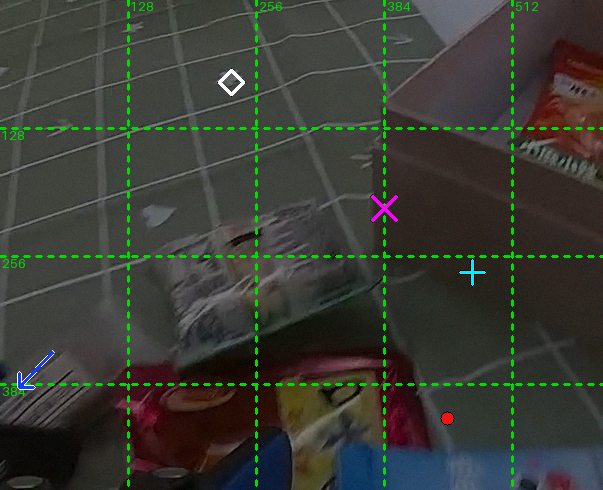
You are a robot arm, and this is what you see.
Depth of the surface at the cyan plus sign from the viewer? 23.1cm
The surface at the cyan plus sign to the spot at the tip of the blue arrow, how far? 17.2cm
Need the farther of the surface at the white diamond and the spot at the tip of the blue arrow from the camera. the surface at the white diamond
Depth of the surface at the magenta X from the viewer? 23.9cm
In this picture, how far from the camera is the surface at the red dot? 20.4cm
